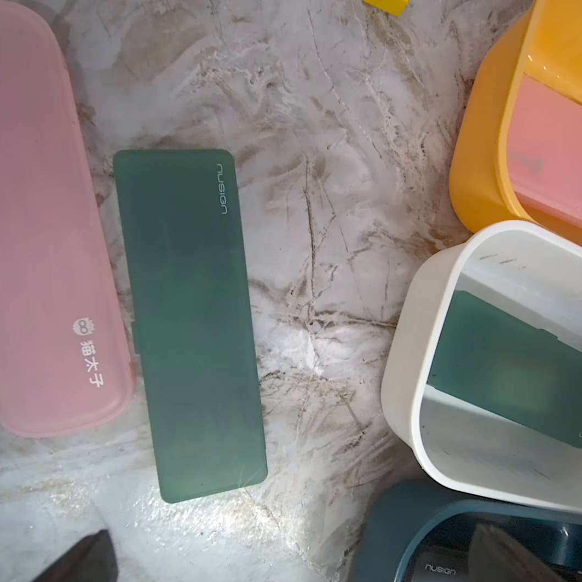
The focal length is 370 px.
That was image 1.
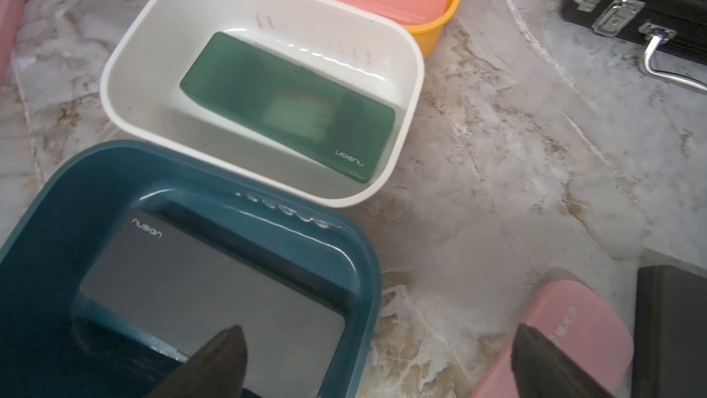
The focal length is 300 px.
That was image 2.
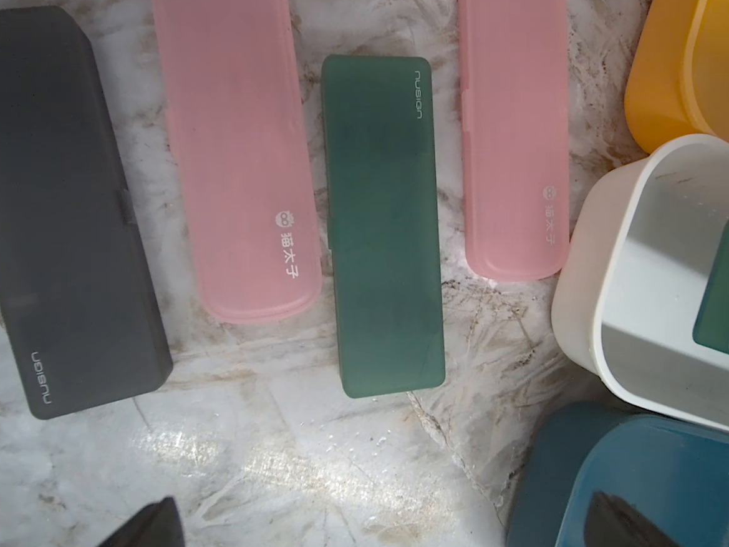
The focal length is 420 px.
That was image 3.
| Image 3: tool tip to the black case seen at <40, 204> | 23.3 cm. |
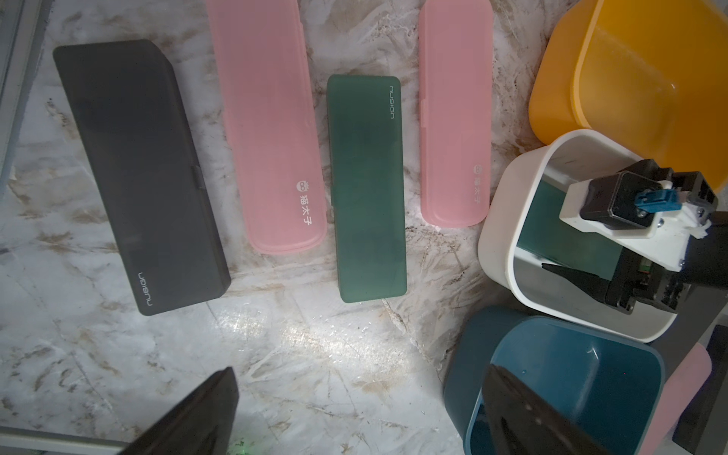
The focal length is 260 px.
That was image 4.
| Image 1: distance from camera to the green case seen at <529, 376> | 29.6 cm. |
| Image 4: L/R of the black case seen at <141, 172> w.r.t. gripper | Left. |
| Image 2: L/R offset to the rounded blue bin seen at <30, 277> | Left 24.5 cm. |
